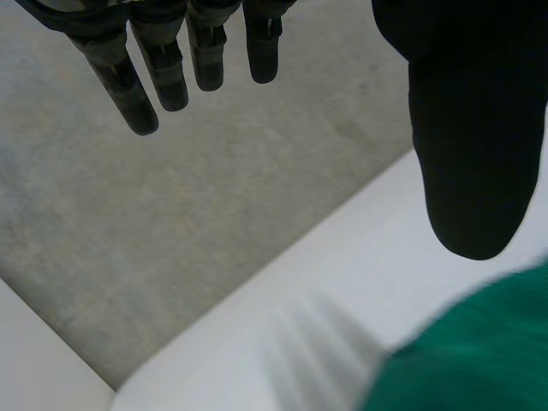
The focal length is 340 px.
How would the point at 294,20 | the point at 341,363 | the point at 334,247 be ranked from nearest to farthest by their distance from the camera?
the point at 341,363 < the point at 334,247 < the point at 294,20

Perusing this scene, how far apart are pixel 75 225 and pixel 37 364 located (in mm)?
199

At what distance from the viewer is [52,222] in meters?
0.518

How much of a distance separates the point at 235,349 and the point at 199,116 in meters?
0.361

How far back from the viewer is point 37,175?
50.8 centimetres

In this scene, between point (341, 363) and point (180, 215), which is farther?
point (180, 215)

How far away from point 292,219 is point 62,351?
41.7 cm

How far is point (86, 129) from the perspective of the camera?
1.696ft

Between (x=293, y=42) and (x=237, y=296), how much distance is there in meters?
0.441

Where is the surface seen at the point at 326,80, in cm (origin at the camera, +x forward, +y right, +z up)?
(59.2, 9.2, 22.5)

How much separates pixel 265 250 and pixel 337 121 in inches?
10.46

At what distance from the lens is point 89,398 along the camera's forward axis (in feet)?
1.601

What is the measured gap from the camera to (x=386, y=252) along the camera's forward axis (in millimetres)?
379

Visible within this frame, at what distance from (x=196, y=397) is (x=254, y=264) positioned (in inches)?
10.04

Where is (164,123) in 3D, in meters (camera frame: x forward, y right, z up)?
(0.541, -0.177, 0.137)

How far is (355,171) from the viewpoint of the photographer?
619mm

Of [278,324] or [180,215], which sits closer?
[278,324]

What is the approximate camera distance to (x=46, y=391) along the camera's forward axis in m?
0.434

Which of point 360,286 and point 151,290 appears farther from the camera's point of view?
point 151,290

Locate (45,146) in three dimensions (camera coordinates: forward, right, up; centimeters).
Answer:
(50.7, -34.9, 9.4)

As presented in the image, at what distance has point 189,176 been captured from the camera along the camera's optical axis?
0.557m

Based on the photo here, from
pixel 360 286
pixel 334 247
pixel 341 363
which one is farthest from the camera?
pixel 334 247

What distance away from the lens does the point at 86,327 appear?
21.44 inches
